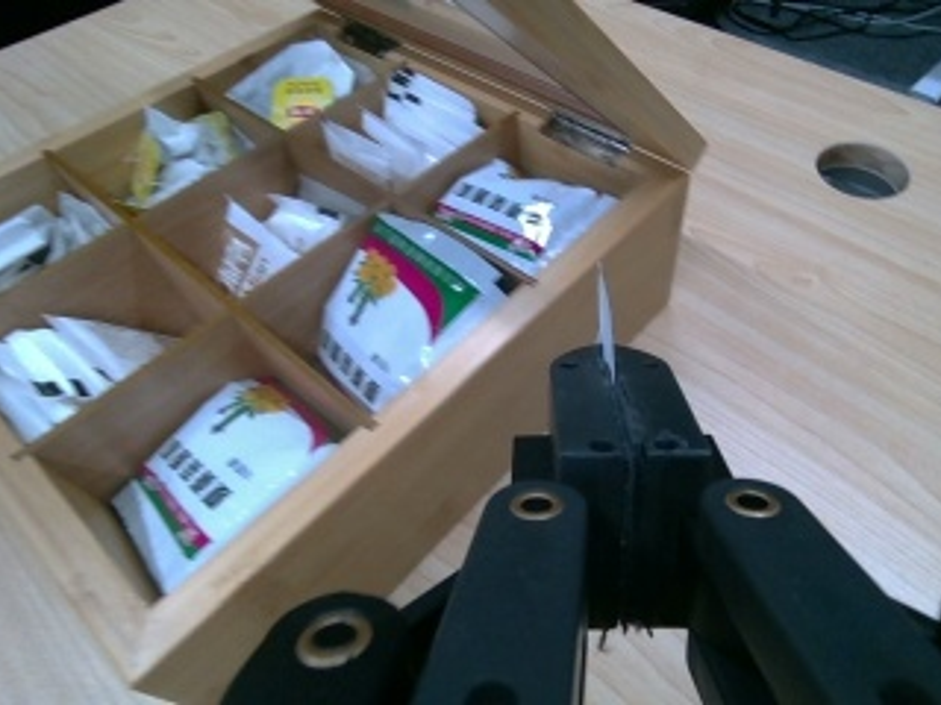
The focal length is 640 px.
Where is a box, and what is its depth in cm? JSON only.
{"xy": [583, 124], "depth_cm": 25.9}
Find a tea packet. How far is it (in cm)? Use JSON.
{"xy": [254, 439], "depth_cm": 19.4}
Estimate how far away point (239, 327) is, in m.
0.213
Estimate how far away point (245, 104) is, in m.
0.301
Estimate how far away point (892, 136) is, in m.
0.372
